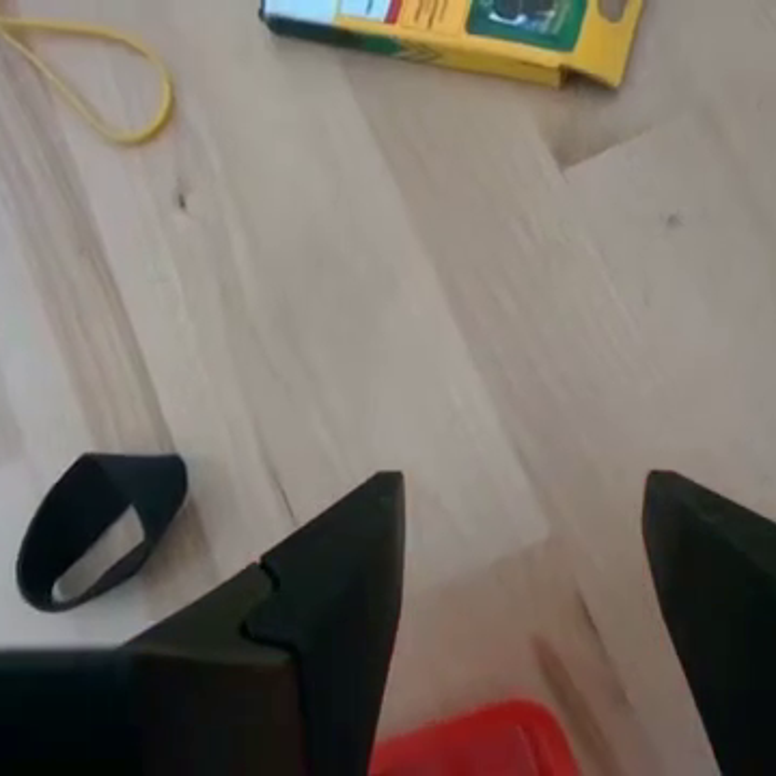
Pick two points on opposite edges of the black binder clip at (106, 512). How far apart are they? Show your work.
True size ≈ 5.0 cm
Edges: (40, 608), (147, 455)
Size in the image = √((147 - 40)² + (608 - 455)²) = 187 px
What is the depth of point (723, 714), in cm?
8.2
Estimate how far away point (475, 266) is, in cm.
20.9
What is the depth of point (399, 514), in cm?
9.4
